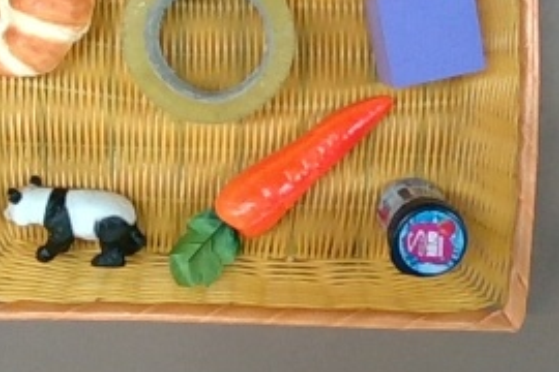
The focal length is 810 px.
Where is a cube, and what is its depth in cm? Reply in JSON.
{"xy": [427, 38], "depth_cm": 50.5}
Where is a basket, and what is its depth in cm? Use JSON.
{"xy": [81, 129], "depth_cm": 57.1}
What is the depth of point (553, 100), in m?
0.58
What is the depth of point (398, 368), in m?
0.60
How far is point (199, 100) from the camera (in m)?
0.52
